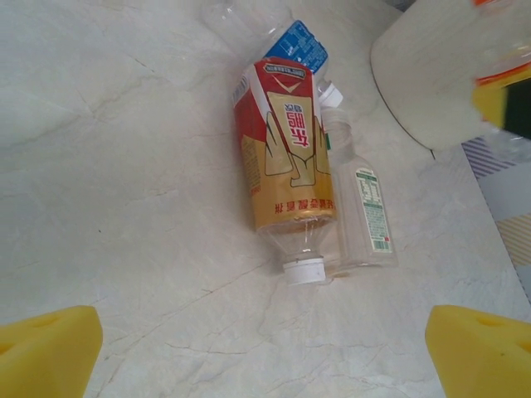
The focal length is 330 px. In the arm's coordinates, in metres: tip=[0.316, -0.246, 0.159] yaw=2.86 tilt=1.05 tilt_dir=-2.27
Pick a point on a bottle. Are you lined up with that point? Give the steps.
Bottle: pixel (360, 242)
Going straight down, the gripper lands at: (130, 344)
Error right in the picture ≈ 0.148 m
Error up in the picture ≈ 0.075 m
Picture right, in the arm's axes = (cos(yaw), sin(yaw)) = (cos(2.86), sin(2.86)) = (-0.961, 0.278)
Picture up, in the arm's axes = (-sin(yaw), cos(yaw)) = (-0.278, -0.961)
Move = error right × picture right + error up × picture up = 0.148 × (-0.961, 0.278) + 0.075 × (-0.278, -0.961) = (-0.163, -0.031) m
Goal = tip + move = (0.316, -0.246) + (-0.163, -0.031) = (0.153, -0.277) m
Distance to move = √((-0.163)² + (-0.031)²) = 0.166 m
Lined up (within 0.02 m)? 0.166 ≥ 0.02, so no
